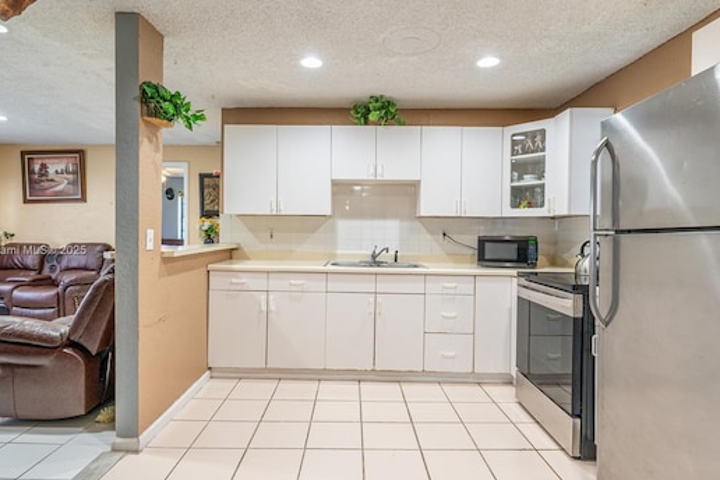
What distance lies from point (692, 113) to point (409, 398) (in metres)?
2.40

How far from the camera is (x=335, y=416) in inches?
106

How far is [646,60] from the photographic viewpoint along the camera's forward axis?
2.69m

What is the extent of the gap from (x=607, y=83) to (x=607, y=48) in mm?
574

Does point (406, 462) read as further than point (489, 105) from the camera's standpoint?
No

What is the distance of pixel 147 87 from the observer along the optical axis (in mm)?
2256

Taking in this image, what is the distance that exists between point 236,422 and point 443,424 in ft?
4.33

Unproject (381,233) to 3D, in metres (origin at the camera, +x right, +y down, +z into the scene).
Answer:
(0.21, -0.06, 3.99)

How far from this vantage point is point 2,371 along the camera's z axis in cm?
242

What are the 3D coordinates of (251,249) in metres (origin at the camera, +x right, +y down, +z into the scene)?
(-1.06, 0.09, 4.00)

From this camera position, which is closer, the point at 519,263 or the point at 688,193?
the point at 688,193

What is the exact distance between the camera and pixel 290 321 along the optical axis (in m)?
3.34

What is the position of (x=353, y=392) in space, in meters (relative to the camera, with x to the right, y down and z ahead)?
(-0.05, 1.17, 3.12)

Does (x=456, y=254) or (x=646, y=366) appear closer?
(x=646, y=366)

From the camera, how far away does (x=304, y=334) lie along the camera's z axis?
334 centimetres

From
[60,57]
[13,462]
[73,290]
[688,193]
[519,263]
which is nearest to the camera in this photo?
[688,193]

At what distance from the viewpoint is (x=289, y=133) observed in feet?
12.1

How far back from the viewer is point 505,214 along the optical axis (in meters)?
3.69

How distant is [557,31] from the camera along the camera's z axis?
241 cm

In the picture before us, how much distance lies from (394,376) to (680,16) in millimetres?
2950

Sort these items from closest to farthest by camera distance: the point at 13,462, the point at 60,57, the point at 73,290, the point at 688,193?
the point at 688,193 < the point at 13,462 < the point at 60,57 < the point at 73,290

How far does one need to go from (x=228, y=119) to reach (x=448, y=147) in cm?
205

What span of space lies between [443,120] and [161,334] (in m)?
2.95
